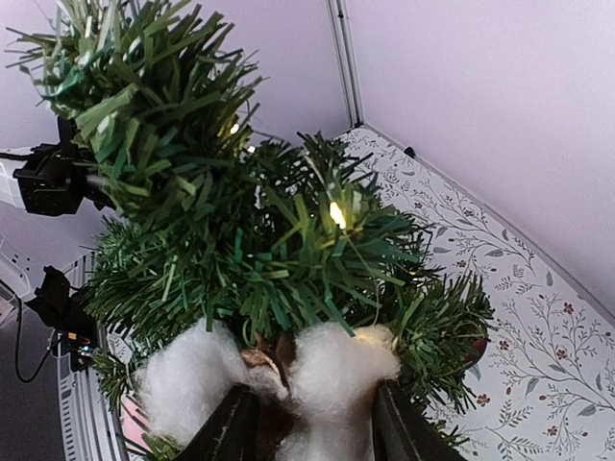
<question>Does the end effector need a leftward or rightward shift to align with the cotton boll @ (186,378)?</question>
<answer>left</answer>
